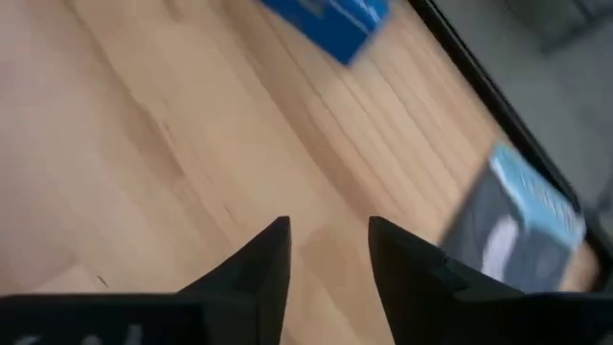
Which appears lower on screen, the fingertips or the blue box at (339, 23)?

The fingertips are lower in the photo.

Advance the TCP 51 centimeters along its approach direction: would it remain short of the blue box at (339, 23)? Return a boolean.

False

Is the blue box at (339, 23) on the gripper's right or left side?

To bring the tool in line with the blue box at (339, 23), nudge it right.

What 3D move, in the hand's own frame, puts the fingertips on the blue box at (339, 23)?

The TCP reaches the blue box at (339, 23) after a tool-frame translation of 2.5 centimeters to the right, 9.0 centimeters up and 25.9 centimeters forward.

